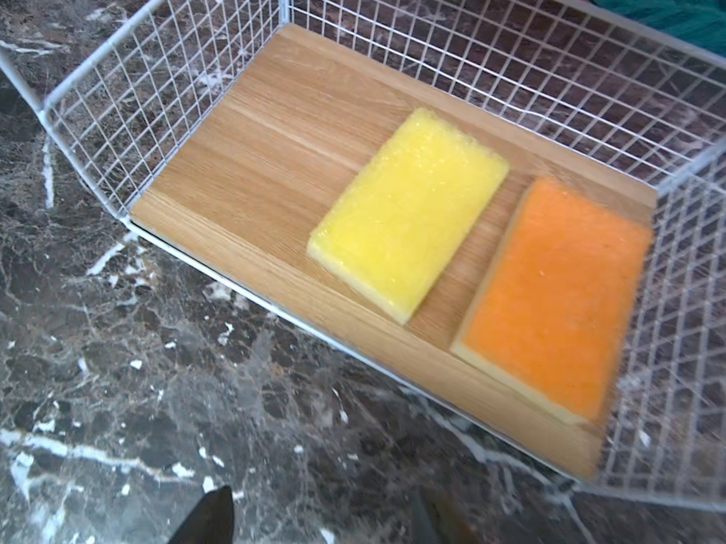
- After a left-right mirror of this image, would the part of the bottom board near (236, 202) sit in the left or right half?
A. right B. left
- A
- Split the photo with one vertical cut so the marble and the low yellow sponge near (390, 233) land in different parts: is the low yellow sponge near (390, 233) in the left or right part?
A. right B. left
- A
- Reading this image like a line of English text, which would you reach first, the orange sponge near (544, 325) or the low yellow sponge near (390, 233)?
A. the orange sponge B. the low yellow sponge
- B
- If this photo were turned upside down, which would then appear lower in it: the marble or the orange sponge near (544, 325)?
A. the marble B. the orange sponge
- B
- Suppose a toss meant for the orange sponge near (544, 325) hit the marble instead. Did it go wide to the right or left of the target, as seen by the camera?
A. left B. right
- A
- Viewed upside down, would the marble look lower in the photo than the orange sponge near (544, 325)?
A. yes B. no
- B
